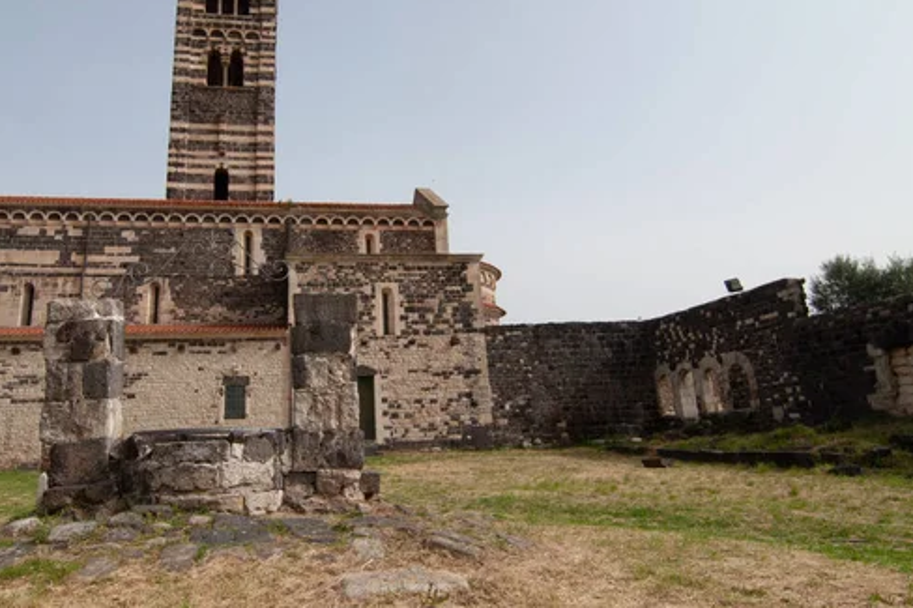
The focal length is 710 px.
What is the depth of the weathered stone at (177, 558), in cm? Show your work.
Edges: (160, 557), (200, 553)
Actual size ≈ 33.5 cm
Size in pixels = sqrt((200 - 160)^2 + (557 - 553)^2) = 40 px
Distance = focal length * actual size / size in pixels = 710 * 33.5 / 40 = 594.6 cm
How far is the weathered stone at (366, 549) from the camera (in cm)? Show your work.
Edges: (351, 549), (385, 549)
Actual size ≈ 28.4 cm
Size in pixels = 385 - 351 = 34 px
Distance = focal length * actual size / size in pixels = 710 * 28.4 / 34 = 593.1 cm
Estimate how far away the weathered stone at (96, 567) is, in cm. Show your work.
Edges: (76, 577), (118, 562)
Actual size ≈ 35.0 cm
Size in pixels = sqrt((118 - 76)^2 + (577 - 562)^2) = 45 px
Distance = focal length * actual size / size in pixels = 710 * 35.0 / 45 = 552.2 cm
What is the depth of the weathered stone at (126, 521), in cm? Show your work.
Edges: (108, 518), (145, 521)
Actual size ≈ 36.8 cm
Size in pixels = sqrt((145 - 108)^2 + (521 - 518)^2) = 37 px
Distance = focal length * actual size / size in pixels = 710 * 36.8 / 37 = 706.2 cm
